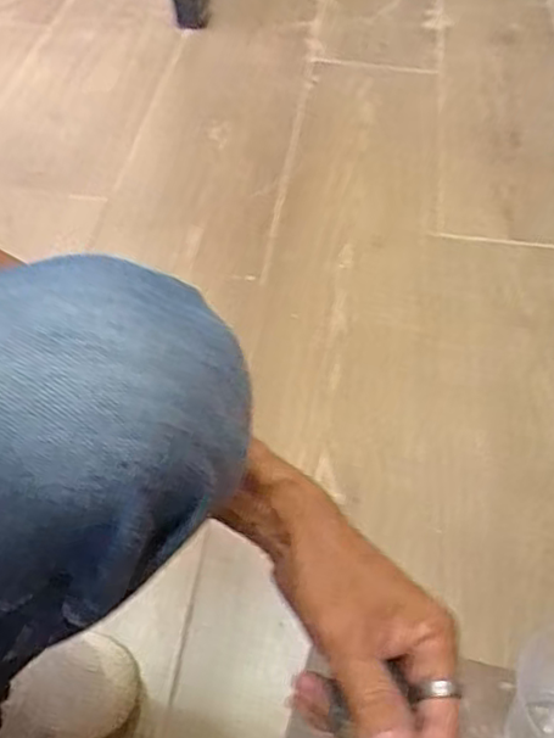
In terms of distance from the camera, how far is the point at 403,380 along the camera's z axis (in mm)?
778

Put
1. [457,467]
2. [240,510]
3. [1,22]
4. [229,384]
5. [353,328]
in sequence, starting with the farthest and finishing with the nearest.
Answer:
1. [1,22]
2. [353,328]
3. [457,467]
4. [240,510]
5. [229,384]

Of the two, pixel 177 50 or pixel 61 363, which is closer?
pixel 61 363

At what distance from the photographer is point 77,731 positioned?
504mm

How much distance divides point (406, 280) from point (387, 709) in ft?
2.187

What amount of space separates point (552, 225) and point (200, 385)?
861 millimetres

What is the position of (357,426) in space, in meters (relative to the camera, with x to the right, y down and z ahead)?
(0.078, 0.057, 0.736)

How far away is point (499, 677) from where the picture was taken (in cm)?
56.2

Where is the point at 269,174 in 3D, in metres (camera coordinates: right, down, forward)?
(-0.006, -0.251, 1.036)

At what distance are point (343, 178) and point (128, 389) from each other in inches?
32.50

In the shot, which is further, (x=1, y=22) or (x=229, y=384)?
(x=1, y=22)

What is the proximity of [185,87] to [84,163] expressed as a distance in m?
0.267

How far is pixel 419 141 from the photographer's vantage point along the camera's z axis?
110.4cm

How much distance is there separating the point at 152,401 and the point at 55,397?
0.027 metres

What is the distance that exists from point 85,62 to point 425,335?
75.1 centimetres

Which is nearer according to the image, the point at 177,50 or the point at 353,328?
the point at 353,328

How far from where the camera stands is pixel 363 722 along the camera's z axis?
0.980 feet

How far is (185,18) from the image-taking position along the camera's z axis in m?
1.300

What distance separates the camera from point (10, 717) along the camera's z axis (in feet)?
1.628

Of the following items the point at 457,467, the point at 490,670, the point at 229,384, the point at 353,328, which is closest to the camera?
the point at 229,384

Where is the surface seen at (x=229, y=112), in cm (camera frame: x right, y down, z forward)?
(-6.2, -35.0, 110.8)

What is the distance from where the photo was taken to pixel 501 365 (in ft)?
2.631

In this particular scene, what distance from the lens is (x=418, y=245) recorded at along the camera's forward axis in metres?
0.950
